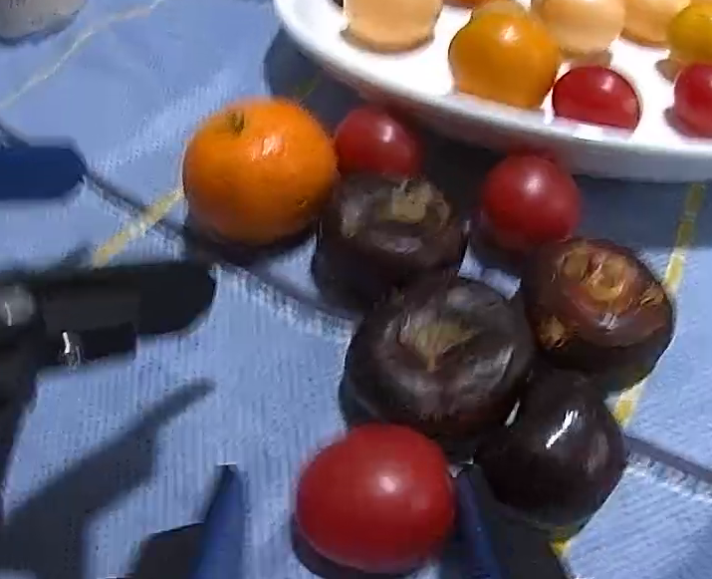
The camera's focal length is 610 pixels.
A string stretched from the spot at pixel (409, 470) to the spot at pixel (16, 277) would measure eight centimetres.
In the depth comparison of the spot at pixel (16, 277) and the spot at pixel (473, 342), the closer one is the spot at pixel (16, 277).
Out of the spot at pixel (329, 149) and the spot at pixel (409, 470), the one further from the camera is the spot at pixel (329, 149).
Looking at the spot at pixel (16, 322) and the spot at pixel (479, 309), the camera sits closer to the spot at pixel (16, 322).
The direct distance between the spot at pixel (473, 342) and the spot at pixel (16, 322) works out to nine centimetres.
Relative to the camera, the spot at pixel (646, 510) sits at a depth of twelve centimetres.
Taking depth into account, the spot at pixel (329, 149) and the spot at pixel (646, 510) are thirteen centimetres apart.
